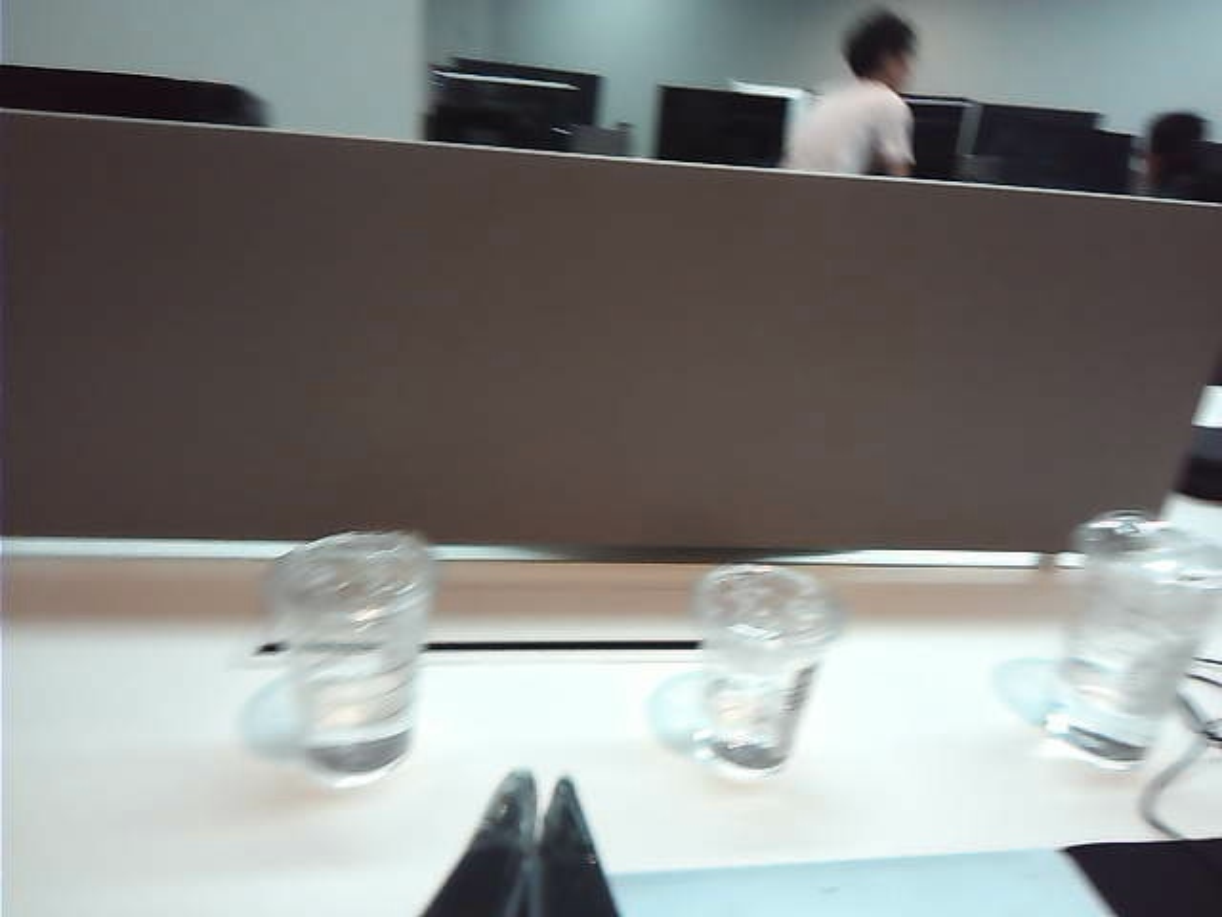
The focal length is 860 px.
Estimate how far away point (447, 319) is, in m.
0.668
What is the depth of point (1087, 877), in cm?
47.6
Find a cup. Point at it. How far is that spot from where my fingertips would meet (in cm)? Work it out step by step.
Where the fingertips would meet: at (542, 808), depth ≈ 9.5 cm
Cup: at (350, 597), depth ≈ 47.5 cm
Forward = object depth - fingertip depth = 47.5 - 9.5 = 38.0 cm
Right of the fingertips ≈ -14.2 cm
Down from the fingertips ≈ 3.6 cm
Total distance = sqrt(forward^2 + right^2 + down^2) = sqrt(38.0^2 + (-14.2)^2 + 3.6^2) = 40.7 cm
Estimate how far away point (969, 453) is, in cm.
76.3
